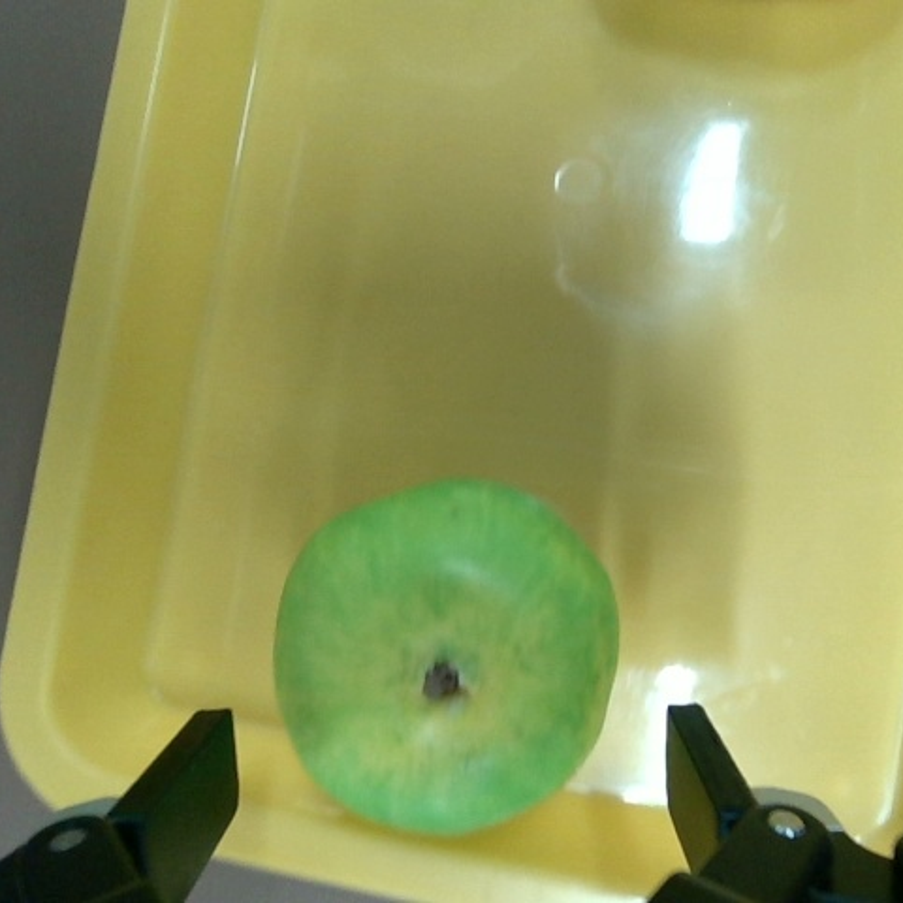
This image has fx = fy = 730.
Q1. Which side of the fingers is the tray seen at (717, 273) on, and how far over?
A1. It comes to 2.9 inches right.

Q2. Before grasping, in my camera's picture, do I need to go up or down to point straight at the apple seen at (446, 644)?
A2. Go up to aim at the apple seen at (446, 644).

Q3. In the wrist camera's image, what's the vertical gap between the tray seen at (717, 273) and the gripper's pointing direction?
A3. Offset is 4.2 inches up.

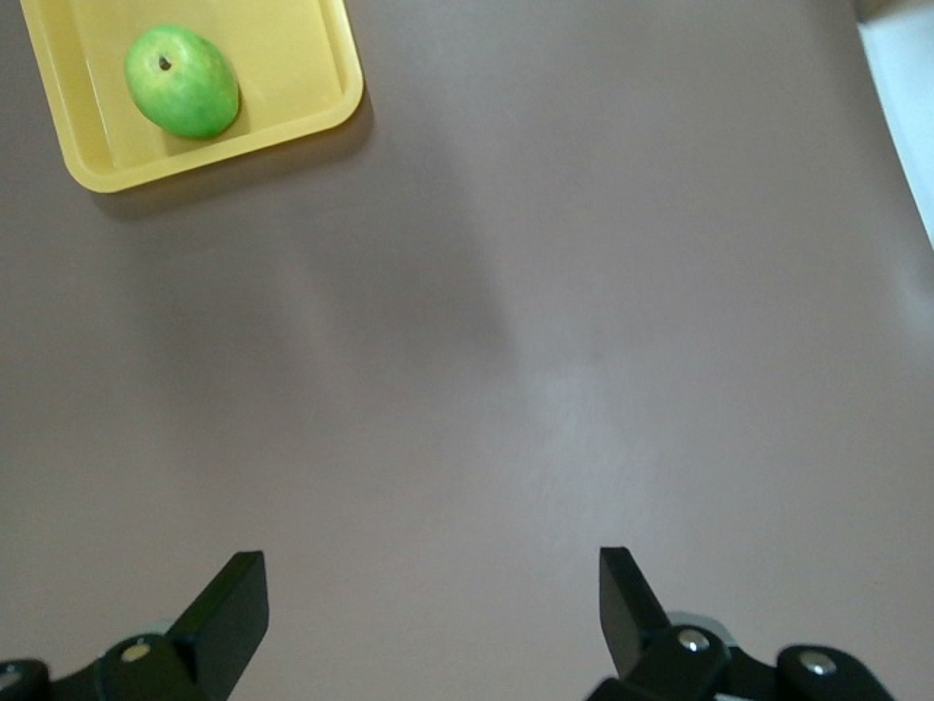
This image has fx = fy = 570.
Q4. Which side of the fingers is the green apple seen at (183, 86) on, and how far over?
A4. It comes to 8.1 inches left.

Q5. Before grasping, in my camera's picture, do I need to go up or down to point straight at the green apple seen at (183, 86)?
A5. Go up to aim at the green apple seen at (183, 86).

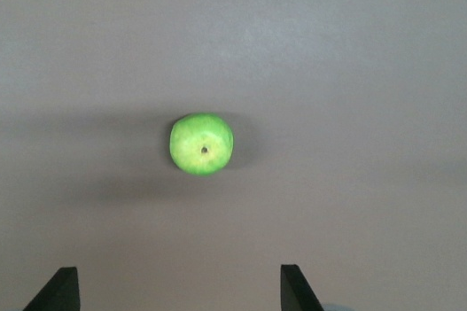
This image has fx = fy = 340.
Q6. Which side of the fingers is the green apple seen at (201, 145) on, and how far over?
A6. It comes to 0.5 inches right.

Q7. Before grasping, in my camera's picture, do I need to go up or down to point straight at the green apple seen at (201, 145)?
A7. Go up to aim at the green apple seen at (201, 145).

